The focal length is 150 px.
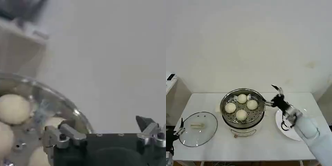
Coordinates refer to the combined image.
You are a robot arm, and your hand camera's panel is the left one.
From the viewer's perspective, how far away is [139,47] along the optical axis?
53.1 centimetres

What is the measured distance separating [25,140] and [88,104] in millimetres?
353

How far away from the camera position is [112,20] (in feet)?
2.09

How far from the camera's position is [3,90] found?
392 millimetres

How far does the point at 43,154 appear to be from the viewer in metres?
0.32

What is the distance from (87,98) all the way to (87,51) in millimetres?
220

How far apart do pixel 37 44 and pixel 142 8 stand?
0.63 m

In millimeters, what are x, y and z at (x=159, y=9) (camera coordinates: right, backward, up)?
(267, -497, 259)

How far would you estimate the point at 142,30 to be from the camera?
53.4 centimetres

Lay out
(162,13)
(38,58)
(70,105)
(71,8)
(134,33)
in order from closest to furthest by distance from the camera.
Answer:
(70,105)
(162,13)
(134,33)
(71,8)
(38,58)

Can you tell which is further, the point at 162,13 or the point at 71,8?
the point at 71,8

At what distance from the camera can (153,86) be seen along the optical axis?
470mm

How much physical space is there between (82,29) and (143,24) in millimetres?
314

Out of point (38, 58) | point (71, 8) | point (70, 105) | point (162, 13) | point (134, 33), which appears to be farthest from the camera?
point (38, 58)

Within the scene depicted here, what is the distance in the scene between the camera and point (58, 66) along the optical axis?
829mm

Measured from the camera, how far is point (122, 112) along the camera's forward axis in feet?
1.76

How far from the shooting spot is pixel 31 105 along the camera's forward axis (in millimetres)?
438

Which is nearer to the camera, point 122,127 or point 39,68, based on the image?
point 122,127

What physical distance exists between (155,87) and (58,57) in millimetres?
548

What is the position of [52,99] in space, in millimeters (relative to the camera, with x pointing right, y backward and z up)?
(-88, -444, -49)

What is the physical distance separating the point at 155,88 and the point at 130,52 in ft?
0.56

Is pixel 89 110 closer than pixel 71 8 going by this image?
Yes

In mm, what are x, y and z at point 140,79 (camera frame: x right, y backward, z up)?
(205, -509, 14)
